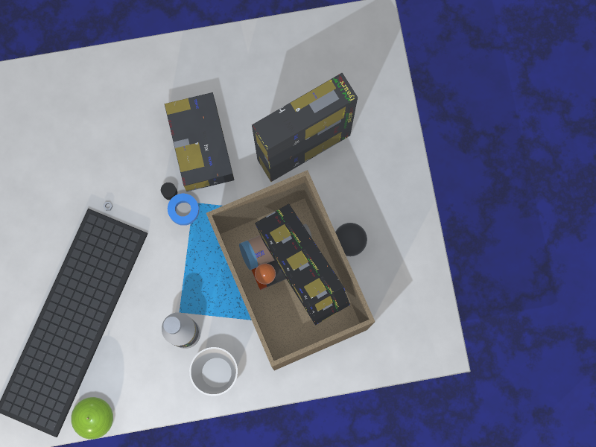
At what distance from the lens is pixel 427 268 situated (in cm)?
212.6

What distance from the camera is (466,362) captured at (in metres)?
2.095

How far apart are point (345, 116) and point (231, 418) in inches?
42.02

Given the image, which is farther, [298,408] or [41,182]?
[298,408]

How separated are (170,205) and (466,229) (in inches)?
39.08

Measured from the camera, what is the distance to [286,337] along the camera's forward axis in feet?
6.888

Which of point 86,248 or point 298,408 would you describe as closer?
point 86,248

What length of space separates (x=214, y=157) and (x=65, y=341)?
464 millimetres

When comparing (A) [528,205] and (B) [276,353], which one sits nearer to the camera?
(B) [276,353]

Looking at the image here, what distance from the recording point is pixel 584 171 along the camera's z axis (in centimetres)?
285.4

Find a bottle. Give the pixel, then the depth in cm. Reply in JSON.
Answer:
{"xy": [180, 330], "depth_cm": 190.3}

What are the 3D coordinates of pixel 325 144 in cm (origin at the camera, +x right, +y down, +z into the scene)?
(5.6, -15.6, 211.9)

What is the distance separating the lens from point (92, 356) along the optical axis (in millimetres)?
2085

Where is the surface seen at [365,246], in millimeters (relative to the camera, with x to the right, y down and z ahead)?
(133, 46, 2095)

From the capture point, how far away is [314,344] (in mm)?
1881

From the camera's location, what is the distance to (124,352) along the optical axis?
6.884 feet

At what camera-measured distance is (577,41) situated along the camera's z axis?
2914 mm

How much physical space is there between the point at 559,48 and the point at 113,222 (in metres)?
1.419
